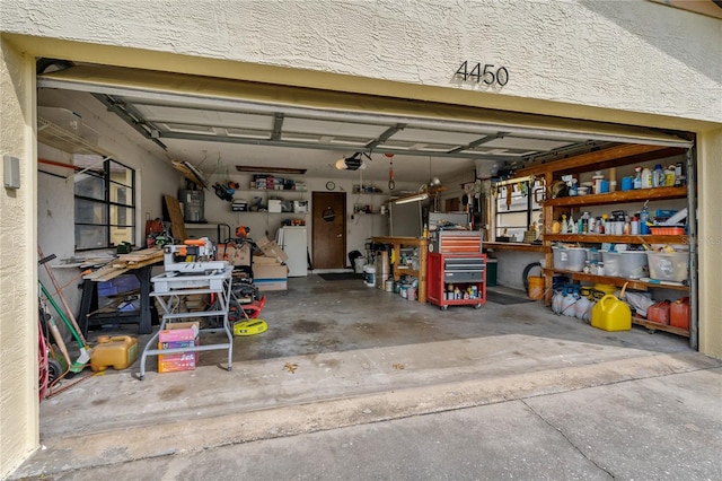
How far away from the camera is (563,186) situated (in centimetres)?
500

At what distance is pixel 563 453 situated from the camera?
1763 mm

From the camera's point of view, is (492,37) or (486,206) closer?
(492,37)

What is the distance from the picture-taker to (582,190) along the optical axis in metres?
4.65

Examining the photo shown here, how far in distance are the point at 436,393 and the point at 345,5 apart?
2601mm

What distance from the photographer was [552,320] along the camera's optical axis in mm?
4285

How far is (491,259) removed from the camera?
7082 millimetres

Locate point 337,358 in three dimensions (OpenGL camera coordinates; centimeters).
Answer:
(-21, -108, -298)

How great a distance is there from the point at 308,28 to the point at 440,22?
2.78 feet

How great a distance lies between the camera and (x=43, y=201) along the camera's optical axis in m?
3.03

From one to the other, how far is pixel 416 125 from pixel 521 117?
1.00 metres

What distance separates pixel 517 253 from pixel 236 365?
5.66 meters

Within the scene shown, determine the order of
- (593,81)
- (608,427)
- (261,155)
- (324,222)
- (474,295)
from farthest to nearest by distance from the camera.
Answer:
(324,222)
(261,155)
(474,295)
(593,81)
(608,427)

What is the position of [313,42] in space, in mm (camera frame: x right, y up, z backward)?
(-276, 1138, -1868)

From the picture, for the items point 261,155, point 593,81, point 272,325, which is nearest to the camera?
point 593,81

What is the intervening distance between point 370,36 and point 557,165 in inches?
160

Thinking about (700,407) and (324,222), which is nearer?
(700,407)

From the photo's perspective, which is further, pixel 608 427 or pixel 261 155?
pixel 261 155

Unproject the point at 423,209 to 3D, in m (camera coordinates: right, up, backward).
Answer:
(1.62, 0.80, -8.43)

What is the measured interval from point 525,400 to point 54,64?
145 inches

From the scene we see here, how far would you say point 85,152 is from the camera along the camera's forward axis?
341 centimetres

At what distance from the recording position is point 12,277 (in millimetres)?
1609

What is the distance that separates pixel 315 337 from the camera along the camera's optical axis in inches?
141
